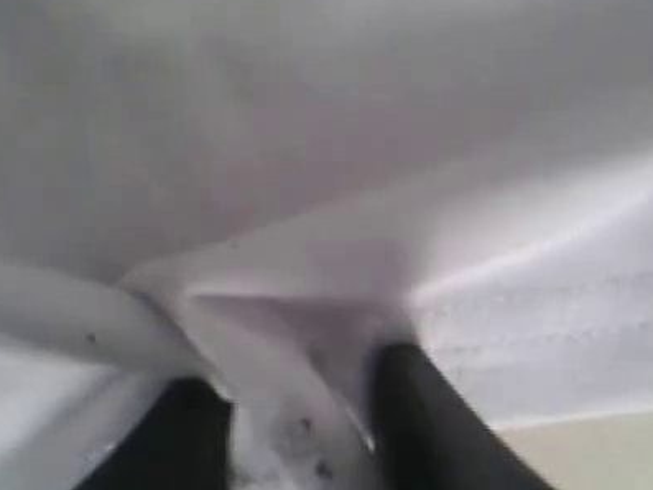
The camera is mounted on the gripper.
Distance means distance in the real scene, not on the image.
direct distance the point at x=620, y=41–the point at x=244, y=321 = 7.1 cm
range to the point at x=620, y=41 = 12.1 cm
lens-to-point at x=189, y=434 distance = 9.1 cm
